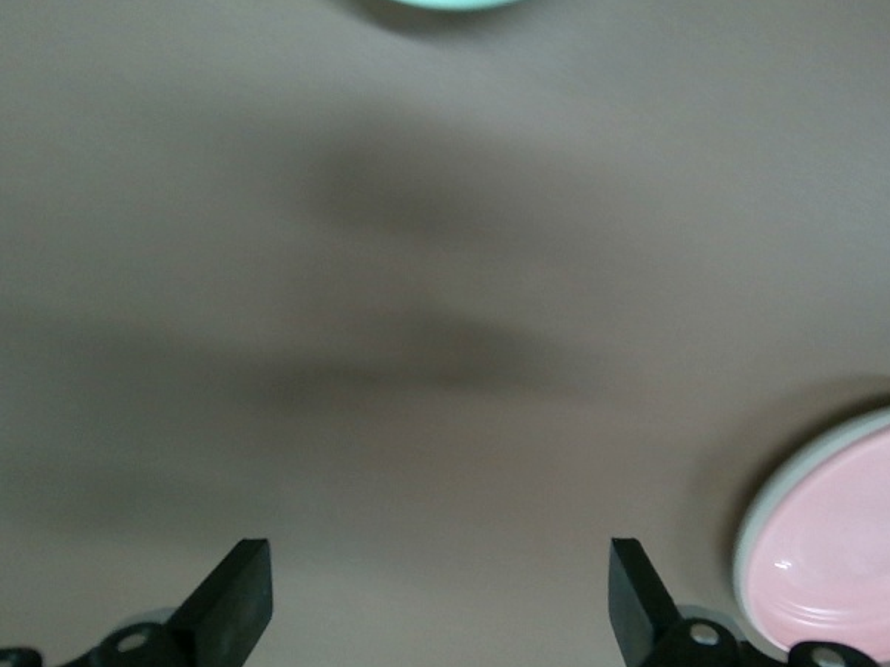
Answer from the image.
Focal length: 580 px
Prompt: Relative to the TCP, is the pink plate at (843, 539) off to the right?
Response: Yes

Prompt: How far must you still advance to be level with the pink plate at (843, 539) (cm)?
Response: 18.4 centimeters

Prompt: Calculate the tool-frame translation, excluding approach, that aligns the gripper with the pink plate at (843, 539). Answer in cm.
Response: 23.8 centimeters to the right, 8.2 centimeters down

